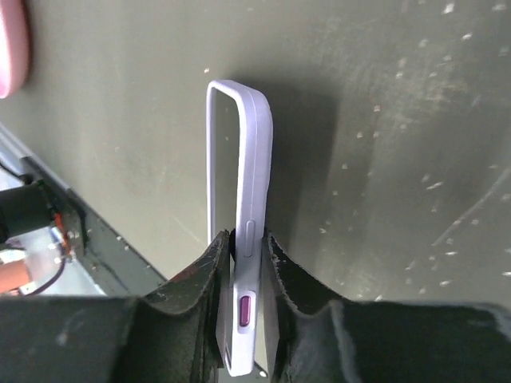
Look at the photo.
For this image, determine the depth of the phone located at (247, 117). In inches, please. Reply in plain English. Answer: The phone located at (247, 117) has a depth from the camera of 4.6 inches.
Is the pink plate located at (13, 23) less than 6 inches from where the fingers end? Answer: No.
